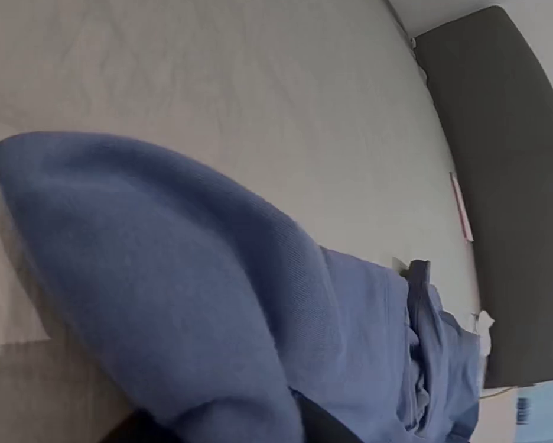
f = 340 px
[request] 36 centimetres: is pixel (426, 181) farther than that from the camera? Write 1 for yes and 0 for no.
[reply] 1
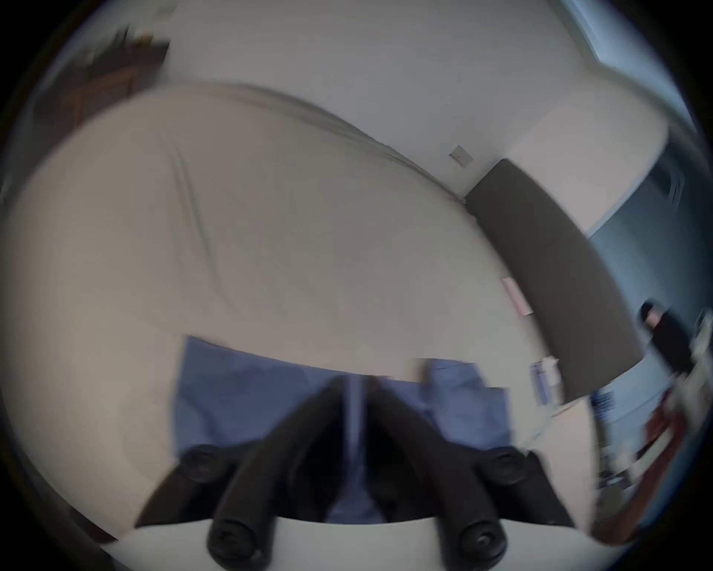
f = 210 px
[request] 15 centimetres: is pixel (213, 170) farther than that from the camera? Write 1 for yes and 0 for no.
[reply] 1
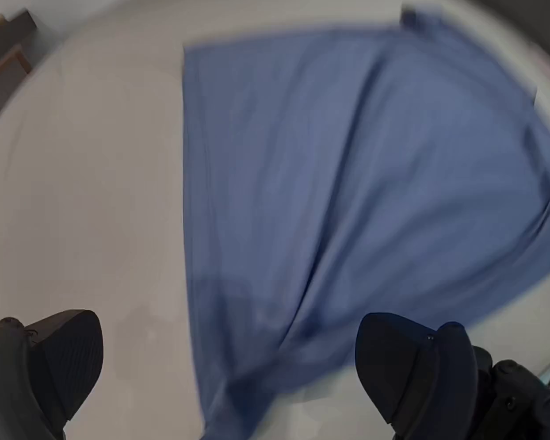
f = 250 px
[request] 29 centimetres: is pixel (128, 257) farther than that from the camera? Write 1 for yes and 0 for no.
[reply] 0
